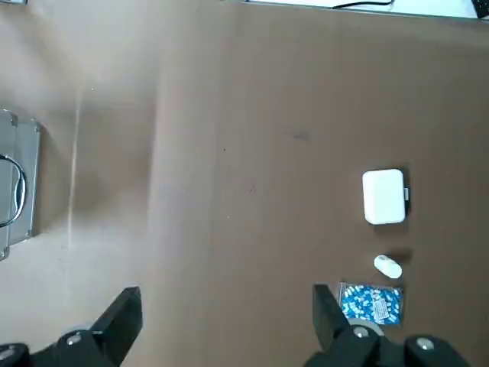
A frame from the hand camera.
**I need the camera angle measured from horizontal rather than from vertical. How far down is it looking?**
87°

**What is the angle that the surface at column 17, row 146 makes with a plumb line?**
2°

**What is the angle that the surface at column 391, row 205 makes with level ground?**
1°

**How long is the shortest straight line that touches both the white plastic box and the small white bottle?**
6.9 cm

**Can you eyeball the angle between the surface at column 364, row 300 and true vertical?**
86°

